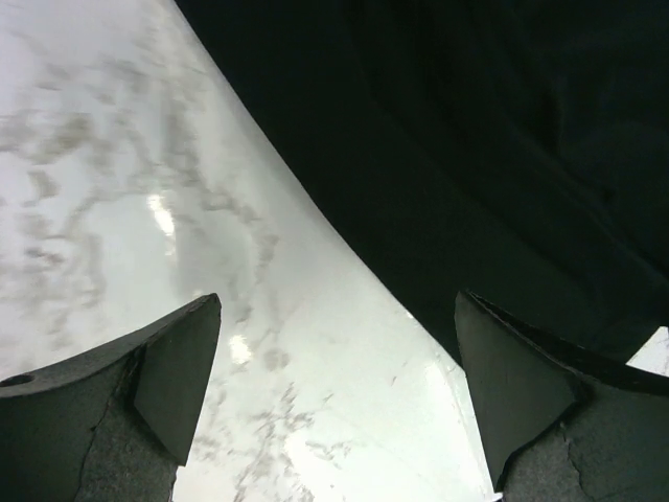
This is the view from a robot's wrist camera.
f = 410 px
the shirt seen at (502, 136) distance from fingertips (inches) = 5
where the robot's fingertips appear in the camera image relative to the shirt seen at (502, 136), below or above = below
